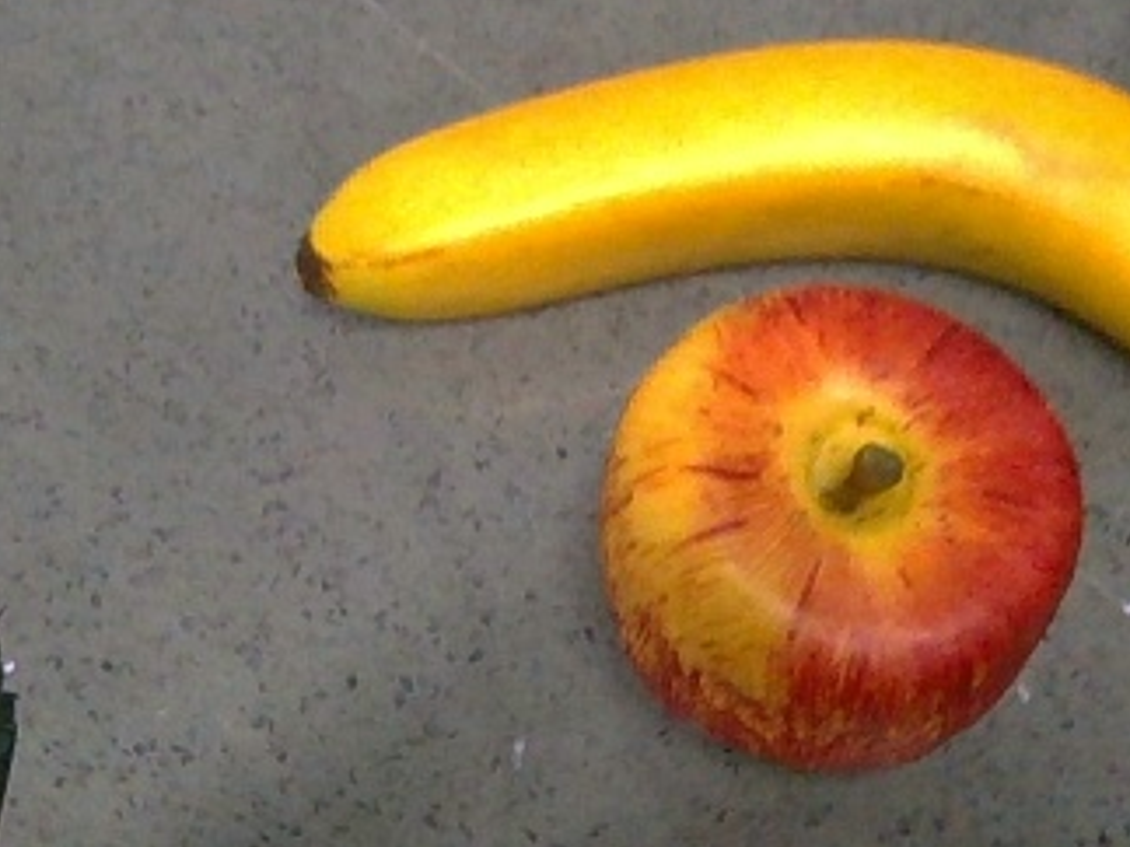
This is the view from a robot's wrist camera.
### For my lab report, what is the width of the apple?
6.3 centimeters

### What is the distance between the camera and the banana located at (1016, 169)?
25.4 centimeters

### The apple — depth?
19.6 centimeters

